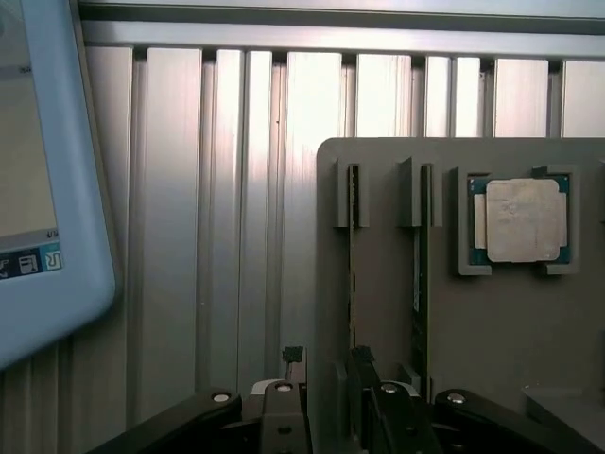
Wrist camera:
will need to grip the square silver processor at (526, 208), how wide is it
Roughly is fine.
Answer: 4 cm
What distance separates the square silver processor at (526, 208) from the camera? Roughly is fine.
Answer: 19 cm
